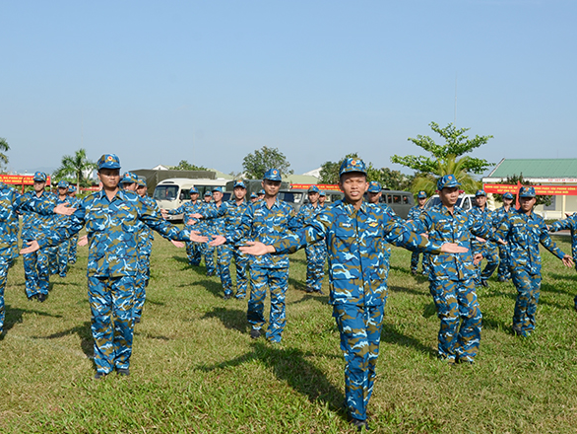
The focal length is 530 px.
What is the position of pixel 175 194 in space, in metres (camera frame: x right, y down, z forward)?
(-6.70, -1.31, 31.20)

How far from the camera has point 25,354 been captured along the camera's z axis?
6545 millimetres

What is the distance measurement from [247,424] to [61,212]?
10.8 feet

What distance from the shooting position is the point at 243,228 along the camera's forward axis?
7.29m

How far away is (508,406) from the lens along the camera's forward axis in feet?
17.5

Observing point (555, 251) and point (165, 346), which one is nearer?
point (165, 346)

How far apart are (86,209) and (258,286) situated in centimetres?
277

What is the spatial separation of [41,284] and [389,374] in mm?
7215

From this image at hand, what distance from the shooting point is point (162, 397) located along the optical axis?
521cm

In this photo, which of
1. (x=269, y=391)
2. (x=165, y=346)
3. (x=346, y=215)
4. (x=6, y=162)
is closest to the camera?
(x=346, y=215)

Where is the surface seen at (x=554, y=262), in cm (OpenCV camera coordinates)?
(869, 149, 1766)

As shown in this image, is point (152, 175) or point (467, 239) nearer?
point (467, 239)

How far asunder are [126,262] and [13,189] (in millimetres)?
2710

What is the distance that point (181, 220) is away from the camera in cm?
2861

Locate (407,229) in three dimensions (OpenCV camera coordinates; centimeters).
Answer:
(105, 11, 472)

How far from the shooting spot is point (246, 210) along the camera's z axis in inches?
308

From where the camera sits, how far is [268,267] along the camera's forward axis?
738 centimetres

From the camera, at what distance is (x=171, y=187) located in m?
31.5

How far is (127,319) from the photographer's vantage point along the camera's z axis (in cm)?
569

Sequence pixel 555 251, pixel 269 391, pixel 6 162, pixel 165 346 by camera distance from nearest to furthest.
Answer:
pixel 269 391 → pixel 165 346 → pixel 555 251 → pixel 6 162

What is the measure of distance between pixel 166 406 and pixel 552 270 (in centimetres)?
1378

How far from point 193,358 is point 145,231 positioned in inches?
103

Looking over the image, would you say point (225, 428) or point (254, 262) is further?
point (254, 262)
